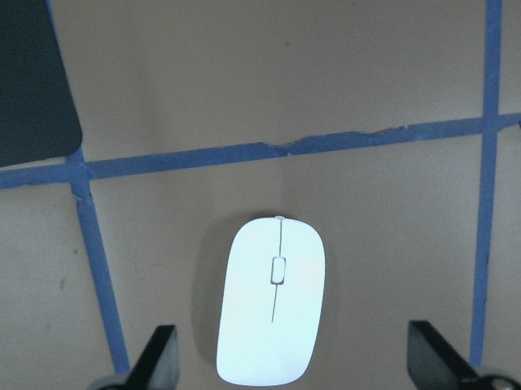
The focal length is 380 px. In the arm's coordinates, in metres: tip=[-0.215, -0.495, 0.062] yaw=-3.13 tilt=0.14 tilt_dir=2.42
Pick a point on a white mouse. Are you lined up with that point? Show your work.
White mouse: at (273, 284)
Spot straight below the gripper: (273, 278)
Error right in the image: about 0.000 m
Error up in the image: about -0.003 m
Image right, in the arm's axes = (cos(yaw), sin(yaw)) = (cos(-3.13), sin(-3.13)) = (-1.000, -0.012)
Image up, in the arm's axes = (-sin(yaw), cos(yaw)) = (0.012, -1.000)
Move = error right * image right + error up * image up = 0.000 * (-1.000, -0.012) + (-0.003) * (0.012, -1.000) = (0.000, 0.003) m
New position = tip + move = (-0.215, -0.495) + (0.000, 0.003) = (-0.215, -0.492) m
Length of the move = sqrt(0.000^2 + 0.003^2) = 0.003 m
Lined up (within 0.02 m)? 0.003 < 0.02, so yes
